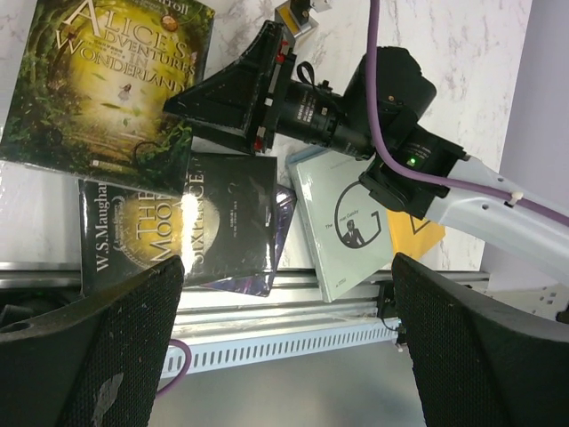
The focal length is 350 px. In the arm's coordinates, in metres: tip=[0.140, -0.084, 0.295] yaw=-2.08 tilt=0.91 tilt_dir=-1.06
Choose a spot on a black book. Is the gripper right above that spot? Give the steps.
Black book: pixel (220, 227)
Where the gripper would land: (151, 204)
Gap right in the image ≈ 0.074 m
Gap up in the image ≈ -0.032 m
Image right, in the arm's axes = (cos(yaw), sin(yaw)) = (cos(-2.08), sin(-2.08)) = (-0.487, -0.873)
Image up, in the arm's axes = (-sin(yaw), cos(yaw)) = (0.873, -0.487)
Move = gap right × image right + gap up × image up = 0.074 × (-0.487, -0.873) + (-0.032) × (0.873, -0.487) = (-0.064, -0.049) m
New position = tip + move = (0.140, -0.084) + (-0.064, -0.049) = (0.076, -0.133) m
Length of the move = √((-0.064)² + (-0.049)²) = 0.081 m
Lined up (within 0.02 m)? 0.081 ≥ 0.02, so no
